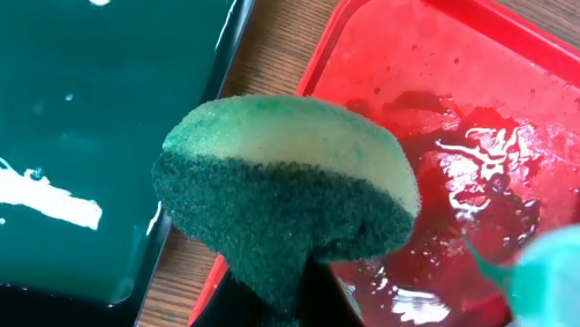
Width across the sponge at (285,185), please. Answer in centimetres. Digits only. 4.7
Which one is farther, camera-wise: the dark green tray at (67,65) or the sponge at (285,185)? dark green tray
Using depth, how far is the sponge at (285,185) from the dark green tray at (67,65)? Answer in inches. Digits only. 7.2
